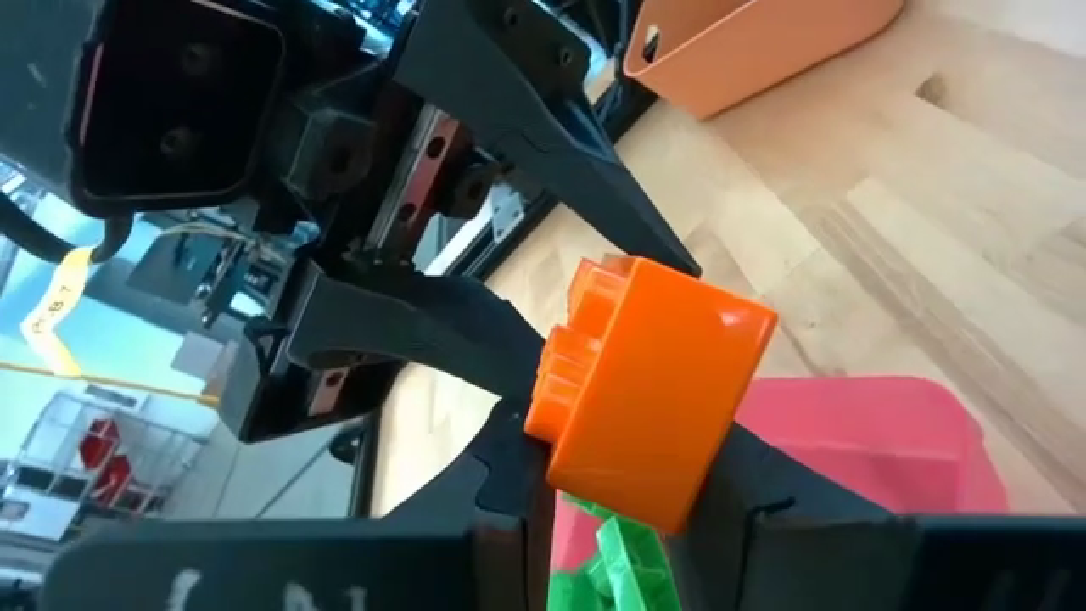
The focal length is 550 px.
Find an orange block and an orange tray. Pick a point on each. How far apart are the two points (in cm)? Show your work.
Orange block: pixel (650, 358), depth ≈ 6.7 cm
Orange tray: pixel (715, 50), depth ≈ 40.2 cm
Offset in the image plane ≈ 22.7 cm
Depth offset = 40.2 - 6.7 = 33.5 cm
Straight-line distance = sqrt(offset in the image plane^2 + depth offset^2) = sqrt(22.7^2 + 33.5^2) = 40.5 cm
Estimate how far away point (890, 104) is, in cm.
33.5
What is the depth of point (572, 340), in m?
0.077
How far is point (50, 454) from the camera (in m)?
4.030
